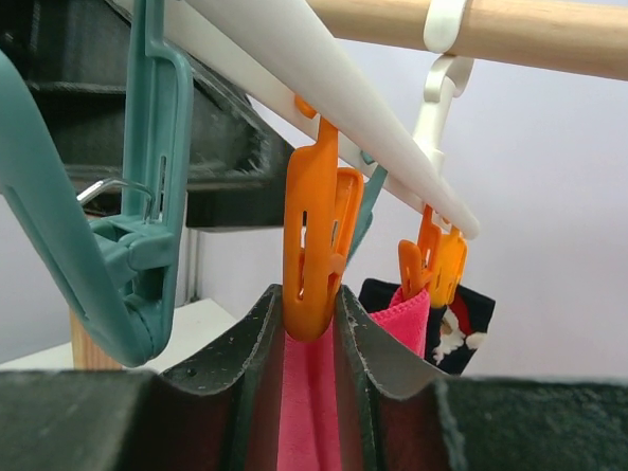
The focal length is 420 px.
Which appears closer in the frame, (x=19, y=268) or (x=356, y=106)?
(x=356, y=106)

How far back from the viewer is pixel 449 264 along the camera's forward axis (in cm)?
30.6

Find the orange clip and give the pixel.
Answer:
(314, 248)

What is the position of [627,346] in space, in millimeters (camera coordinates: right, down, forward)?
(329, 116, 423)

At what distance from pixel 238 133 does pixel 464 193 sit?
459 mm

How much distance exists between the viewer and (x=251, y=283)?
85.3 centimetres

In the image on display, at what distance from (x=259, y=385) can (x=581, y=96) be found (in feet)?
1.613

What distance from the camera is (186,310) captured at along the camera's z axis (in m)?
0.903

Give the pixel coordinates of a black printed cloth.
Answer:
(452, 322)

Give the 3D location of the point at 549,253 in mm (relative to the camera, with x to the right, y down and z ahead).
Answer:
(267, 20, 464)

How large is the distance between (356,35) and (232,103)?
14.9 cm

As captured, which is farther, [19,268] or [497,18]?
[19,268]

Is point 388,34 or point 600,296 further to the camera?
point 600,296

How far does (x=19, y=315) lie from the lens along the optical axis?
28.89 inches

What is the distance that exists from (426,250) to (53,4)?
0.234 metres

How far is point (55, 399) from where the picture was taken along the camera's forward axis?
0.107 ft

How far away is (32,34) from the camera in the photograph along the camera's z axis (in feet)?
0.379

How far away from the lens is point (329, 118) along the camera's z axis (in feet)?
0.361

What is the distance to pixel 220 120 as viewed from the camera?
11.2 cm
